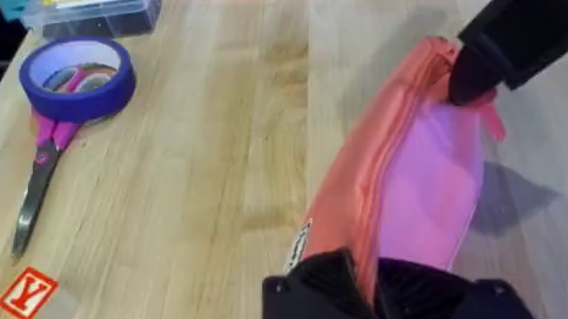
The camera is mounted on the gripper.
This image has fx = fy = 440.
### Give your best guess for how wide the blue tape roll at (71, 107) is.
Roughly 92 millimeters.

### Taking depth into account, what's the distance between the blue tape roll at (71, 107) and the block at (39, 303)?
Roughly 184 millimeters.

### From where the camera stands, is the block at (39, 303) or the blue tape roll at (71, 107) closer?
The block.

